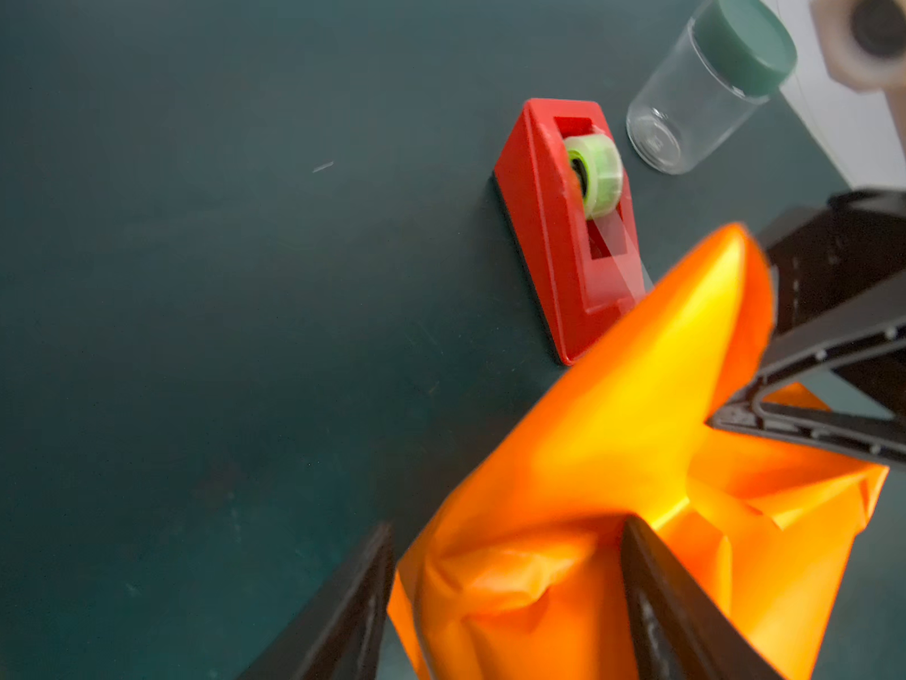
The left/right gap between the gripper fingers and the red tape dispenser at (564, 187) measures 1.4 inches right.
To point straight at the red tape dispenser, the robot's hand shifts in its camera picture up.
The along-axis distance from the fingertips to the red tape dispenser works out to 6.8 inches.
